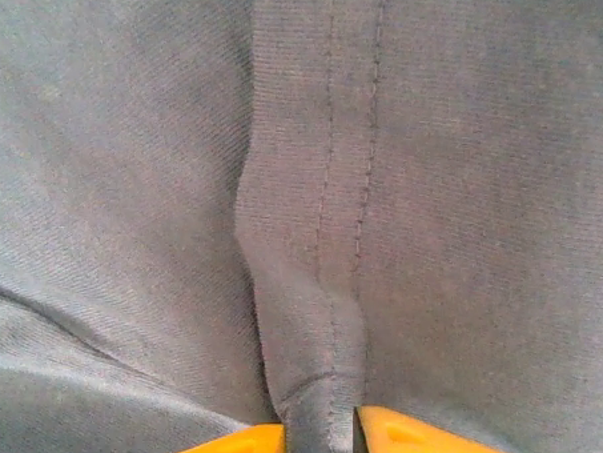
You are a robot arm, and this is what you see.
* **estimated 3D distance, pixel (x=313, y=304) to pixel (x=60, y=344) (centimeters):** 6
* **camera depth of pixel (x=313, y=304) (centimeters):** 9
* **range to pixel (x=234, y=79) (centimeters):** 8
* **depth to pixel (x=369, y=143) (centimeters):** 8
